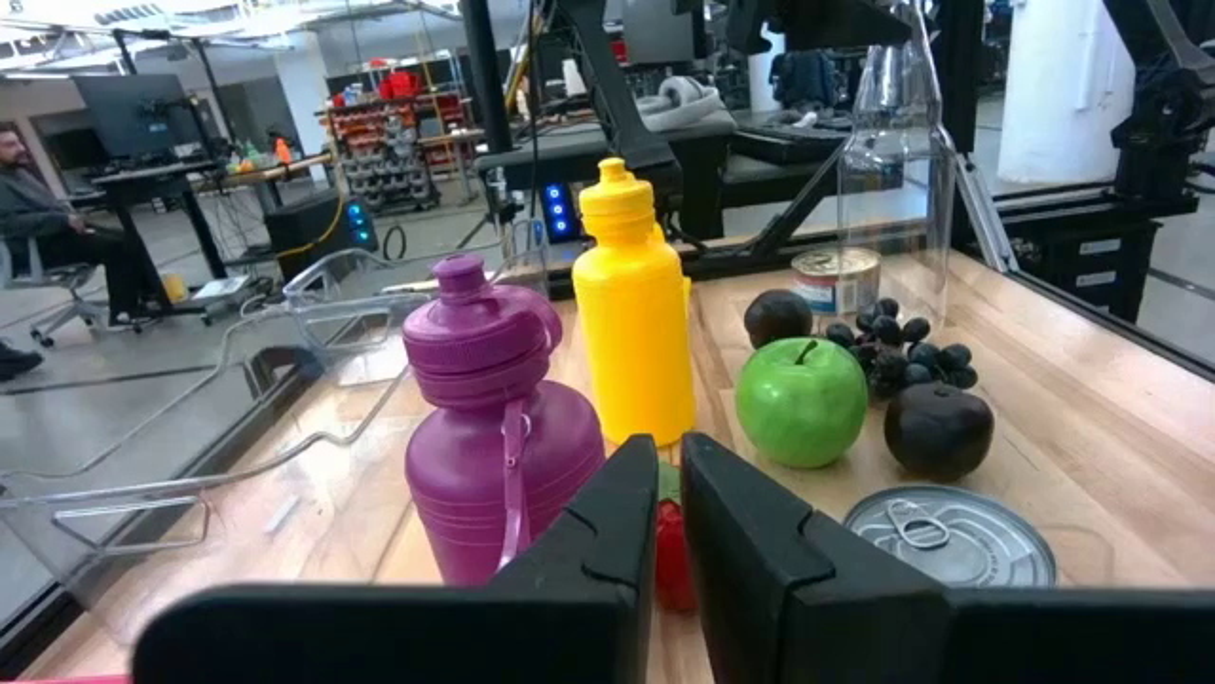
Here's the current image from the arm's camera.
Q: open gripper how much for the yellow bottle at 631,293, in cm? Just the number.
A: 7
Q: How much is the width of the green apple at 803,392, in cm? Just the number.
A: 8
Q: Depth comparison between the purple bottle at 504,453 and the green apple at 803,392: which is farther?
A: green apple
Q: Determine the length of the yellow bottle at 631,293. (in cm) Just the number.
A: 19
